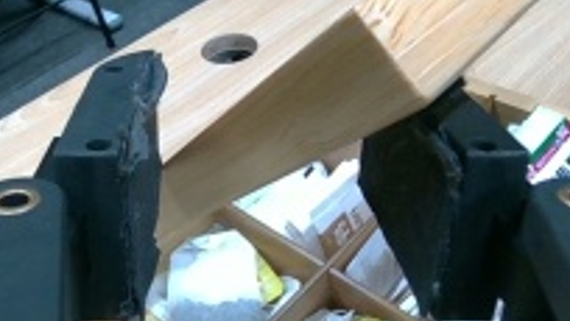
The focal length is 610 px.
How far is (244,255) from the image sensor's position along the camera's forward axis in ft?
0.873

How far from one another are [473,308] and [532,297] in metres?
0.013

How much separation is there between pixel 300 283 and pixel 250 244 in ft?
0.090

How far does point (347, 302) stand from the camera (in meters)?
0.245

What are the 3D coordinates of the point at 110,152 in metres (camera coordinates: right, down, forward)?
(-0.023, -0.001, 0.078)

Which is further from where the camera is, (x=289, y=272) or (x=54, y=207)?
(x=289, y=272)

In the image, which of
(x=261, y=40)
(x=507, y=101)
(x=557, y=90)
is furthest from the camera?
(x=261, y=40)

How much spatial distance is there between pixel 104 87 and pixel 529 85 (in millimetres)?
412

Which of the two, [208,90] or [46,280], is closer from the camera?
[46,280]

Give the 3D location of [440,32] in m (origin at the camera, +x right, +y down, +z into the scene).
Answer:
(0.019, -0.016, 0.077)

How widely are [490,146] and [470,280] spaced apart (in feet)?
0.063

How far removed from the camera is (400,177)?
0.096 meters

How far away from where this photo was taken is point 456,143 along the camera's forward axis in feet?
0.271

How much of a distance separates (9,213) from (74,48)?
1.927m

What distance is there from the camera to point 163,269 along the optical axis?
0.267 meters

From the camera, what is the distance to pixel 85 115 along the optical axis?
3.44 inches

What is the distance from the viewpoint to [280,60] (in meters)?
0.503

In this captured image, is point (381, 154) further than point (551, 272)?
Yes

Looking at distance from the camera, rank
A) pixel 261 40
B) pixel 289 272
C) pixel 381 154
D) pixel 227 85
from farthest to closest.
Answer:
1. pixel 261 40
2. pixel 227 85
3. pixel 289 272
4. pixel 381 154

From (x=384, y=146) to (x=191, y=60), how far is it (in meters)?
0.433

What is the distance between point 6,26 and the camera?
6.530 feet

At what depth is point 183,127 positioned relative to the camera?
44.3cm

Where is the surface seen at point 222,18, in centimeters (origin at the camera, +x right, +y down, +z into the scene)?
(-6.0, -13.5, 56.4)
